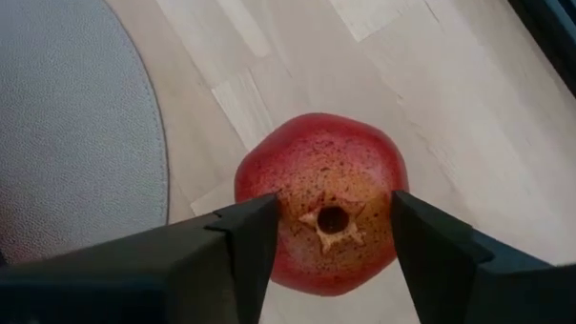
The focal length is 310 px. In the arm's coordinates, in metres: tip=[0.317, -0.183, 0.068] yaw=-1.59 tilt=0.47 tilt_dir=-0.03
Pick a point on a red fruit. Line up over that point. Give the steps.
Red fruit: at (322, 203)
Going straight down, the gripper lands at: (334, 205)
Error right in the picture ≈ -0.005 m
Error up in the picture ≈ 0.002 m
Picture right, in the arm's axes = (cos(yaw), sin(yaw)) = (cos(-1.59), sin(-1.59)) = (-0.019, -1.000)
Picture up, in the arm's axes = (-sin(yaw), cos(yaw)) = (1.000, -0.019)
Move = error right * picture right + error up * picture up = -0.005 * (-0.019, -1.000) + 0.002 * (1.000, -0.019) = (0.002, 0.005) m
Goal = tip + move = (0.317, -0.183) + (0.002, 0.005) = (0.319, -0.178) m
Distance to move = sqrt(0.002^2 + 0.005^2) = 0.005 m
Already lined up (within 0.02 m)? 0.005 < 0.02, so yes
